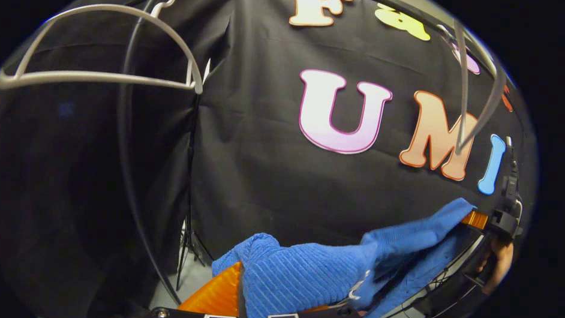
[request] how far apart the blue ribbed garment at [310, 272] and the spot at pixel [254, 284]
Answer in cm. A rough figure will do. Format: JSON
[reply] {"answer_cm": 3}
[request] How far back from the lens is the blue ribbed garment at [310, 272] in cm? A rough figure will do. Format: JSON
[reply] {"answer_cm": 9}
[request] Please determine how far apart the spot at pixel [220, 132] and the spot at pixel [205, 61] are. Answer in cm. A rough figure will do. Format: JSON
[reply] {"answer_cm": 31}
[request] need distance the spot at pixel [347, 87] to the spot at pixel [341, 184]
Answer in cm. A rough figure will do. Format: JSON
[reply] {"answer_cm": 37}
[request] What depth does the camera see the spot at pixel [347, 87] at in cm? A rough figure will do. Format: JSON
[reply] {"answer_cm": 59}
